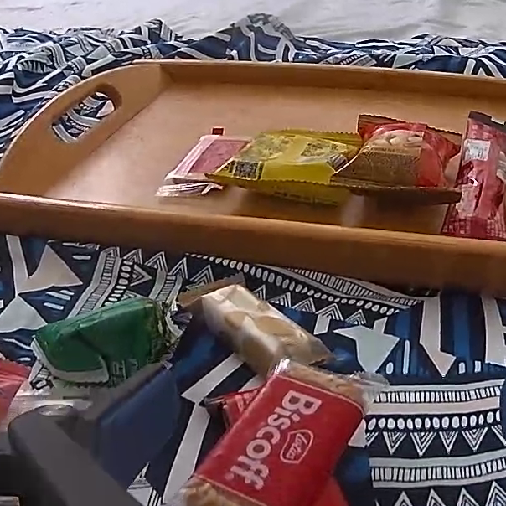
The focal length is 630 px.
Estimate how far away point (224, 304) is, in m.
0.256
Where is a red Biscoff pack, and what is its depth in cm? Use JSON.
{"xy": [277, 458], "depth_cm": 17.7}
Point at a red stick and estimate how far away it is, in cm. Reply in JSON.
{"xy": [484, 178], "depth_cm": 33.9}
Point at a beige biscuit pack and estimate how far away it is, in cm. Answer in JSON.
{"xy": [256, 324], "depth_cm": 24.3}
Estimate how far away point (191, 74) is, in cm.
51.9
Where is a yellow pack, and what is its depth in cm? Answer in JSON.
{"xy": [290, 165], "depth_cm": 33.0}
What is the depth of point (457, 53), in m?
0.614
